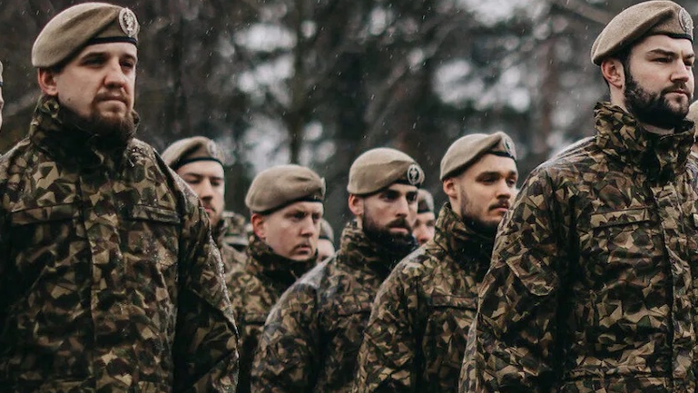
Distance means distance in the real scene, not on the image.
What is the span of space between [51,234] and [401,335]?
367 cm

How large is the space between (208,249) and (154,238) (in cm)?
37

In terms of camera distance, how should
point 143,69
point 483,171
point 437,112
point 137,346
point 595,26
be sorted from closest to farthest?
point 137,346 → point 483,171 → point 143,69 → point 437,112 → point 595,26

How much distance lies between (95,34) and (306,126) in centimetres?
2149

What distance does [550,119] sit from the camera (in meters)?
42.6

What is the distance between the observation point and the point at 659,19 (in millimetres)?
9317

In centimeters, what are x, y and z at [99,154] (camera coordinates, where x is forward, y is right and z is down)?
(867, -95, -16)

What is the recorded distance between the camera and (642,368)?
883cm

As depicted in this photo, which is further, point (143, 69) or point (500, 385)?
point (143, 69)

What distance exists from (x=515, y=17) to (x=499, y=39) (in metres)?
0.51

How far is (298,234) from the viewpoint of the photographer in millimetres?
15769

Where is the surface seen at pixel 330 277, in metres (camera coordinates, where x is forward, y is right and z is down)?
(13.79, -0.11, 0.49)

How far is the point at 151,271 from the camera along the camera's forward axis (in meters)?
8.67

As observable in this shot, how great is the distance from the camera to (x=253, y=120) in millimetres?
28408

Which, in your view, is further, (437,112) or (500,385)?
(437,112)

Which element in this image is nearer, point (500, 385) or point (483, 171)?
point (500, 385)

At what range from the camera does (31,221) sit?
8487 mm

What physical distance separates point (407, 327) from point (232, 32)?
53.1ft

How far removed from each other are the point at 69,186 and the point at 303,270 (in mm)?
7217

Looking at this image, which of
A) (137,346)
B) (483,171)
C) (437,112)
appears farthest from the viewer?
(437,112)

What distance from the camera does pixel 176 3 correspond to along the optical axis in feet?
83.5

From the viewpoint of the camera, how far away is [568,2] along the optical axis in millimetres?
37849

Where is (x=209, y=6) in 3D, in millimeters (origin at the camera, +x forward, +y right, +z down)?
(26833, -1643, -2229)
